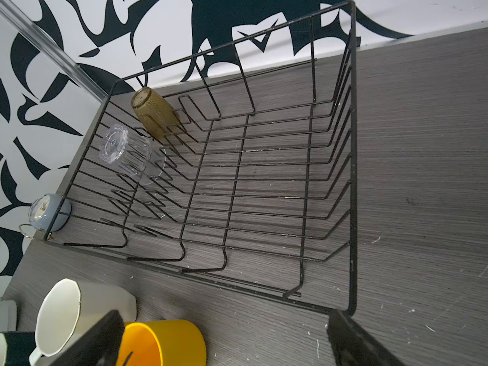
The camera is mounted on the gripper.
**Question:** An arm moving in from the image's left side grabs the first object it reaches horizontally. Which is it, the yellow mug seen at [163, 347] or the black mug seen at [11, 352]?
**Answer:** The black mug

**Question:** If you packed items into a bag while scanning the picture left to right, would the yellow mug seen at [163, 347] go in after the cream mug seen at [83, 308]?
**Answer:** Yes

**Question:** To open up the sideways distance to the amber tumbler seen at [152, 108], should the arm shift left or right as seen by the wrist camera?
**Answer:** Right

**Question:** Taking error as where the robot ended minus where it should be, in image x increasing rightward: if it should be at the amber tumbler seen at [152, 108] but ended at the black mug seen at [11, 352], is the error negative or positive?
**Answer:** Negative

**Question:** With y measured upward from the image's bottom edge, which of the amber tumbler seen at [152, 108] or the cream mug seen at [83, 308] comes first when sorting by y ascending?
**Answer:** The cream mug

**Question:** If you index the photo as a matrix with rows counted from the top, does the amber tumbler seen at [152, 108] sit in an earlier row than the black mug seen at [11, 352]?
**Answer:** Yes

